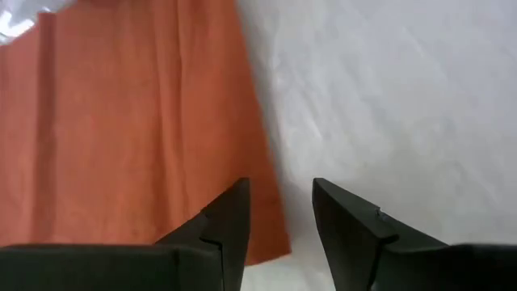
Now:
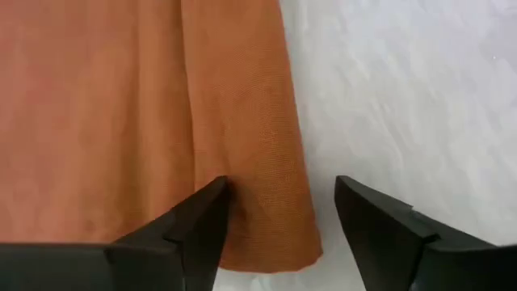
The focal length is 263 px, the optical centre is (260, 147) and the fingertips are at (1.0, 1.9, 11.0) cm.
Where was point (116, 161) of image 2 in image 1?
[150, 188]
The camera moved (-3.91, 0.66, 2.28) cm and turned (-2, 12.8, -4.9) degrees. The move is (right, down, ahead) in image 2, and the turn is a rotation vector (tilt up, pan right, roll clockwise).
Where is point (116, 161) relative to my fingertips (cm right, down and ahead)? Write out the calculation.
In image 1: (150, 188)
Lens distortion: small
Corrected for the turn = (150, 188) rotated by (2, -12.8, 4.9) degrees = (70, 170)
Shift in x = 70 − 116 = -46 px
Pixels from centre = 70 − 260 = -190 px
Depth = (focal length × move right − pixels from centre × move ahead) ÷ shift = (263 × (-3.91) − (-190) × 2.28) ÷ (-46) = (-1028.33 − (-433.2)) ÷ (-46) = -595.13 ÷ (-46) = 12.9 cm
Right of the camera = (x − centre x) × depth ÷ focal length = (116 − 260) × 12.9 ÷ 263 = -7.1 cm
Down from the camera = (y − centre y) × depth ÷ focal length = (161 − 147) × 12.9 ÷ 263 = 0.7 cm
Offset = (right, down, depth) − fingertips = (-7.1, 0.7, 12.9) − (1.0, 1.9, 11.0) = (-8.1, -1.2, 1.9) cm
Between the fingers? no
